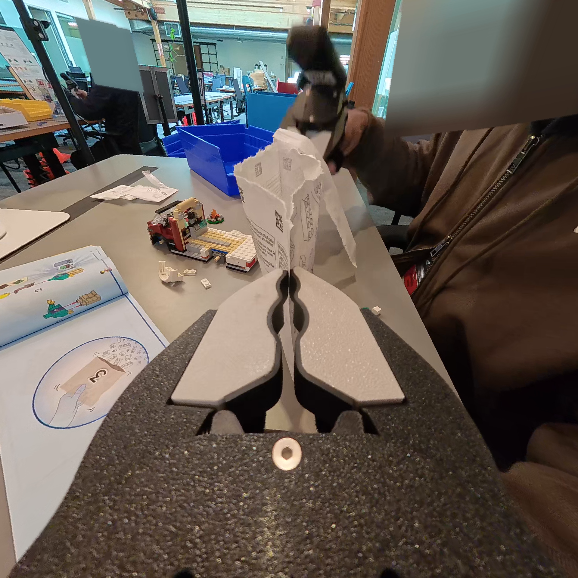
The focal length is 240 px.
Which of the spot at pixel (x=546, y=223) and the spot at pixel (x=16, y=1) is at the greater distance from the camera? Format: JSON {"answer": "spot at pixel (x=16, y=1)"}
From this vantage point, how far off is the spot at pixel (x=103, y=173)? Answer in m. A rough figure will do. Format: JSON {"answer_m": 0.65}
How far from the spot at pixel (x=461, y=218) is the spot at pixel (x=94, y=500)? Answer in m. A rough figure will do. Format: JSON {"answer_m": 0.39}
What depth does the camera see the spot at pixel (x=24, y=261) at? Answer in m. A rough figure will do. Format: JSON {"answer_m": 0.34}
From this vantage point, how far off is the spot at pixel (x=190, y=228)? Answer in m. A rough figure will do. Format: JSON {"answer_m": 0.36}
